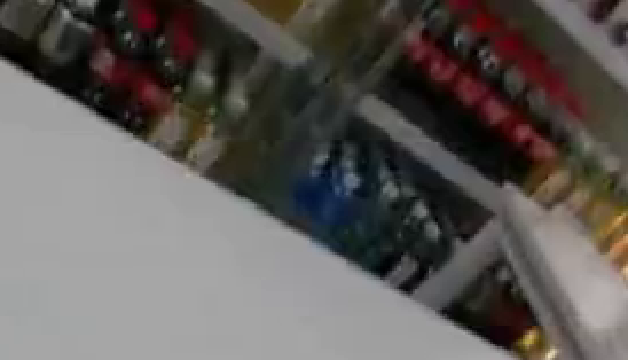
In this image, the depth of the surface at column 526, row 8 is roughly 1.648 m.
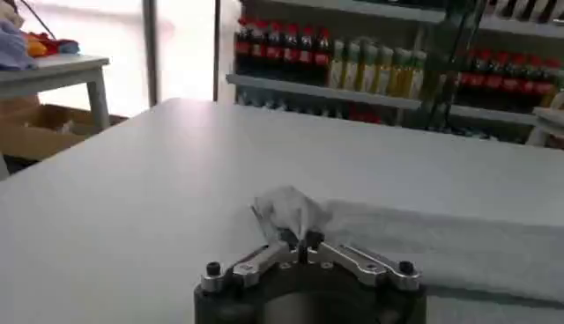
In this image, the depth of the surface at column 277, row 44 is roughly 1.268 m.
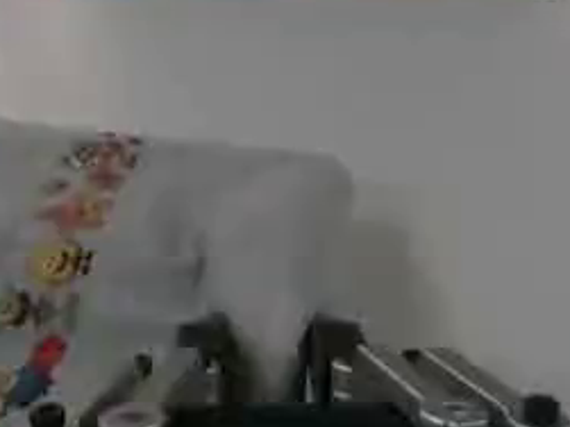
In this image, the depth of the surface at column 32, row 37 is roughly 0.503 m.
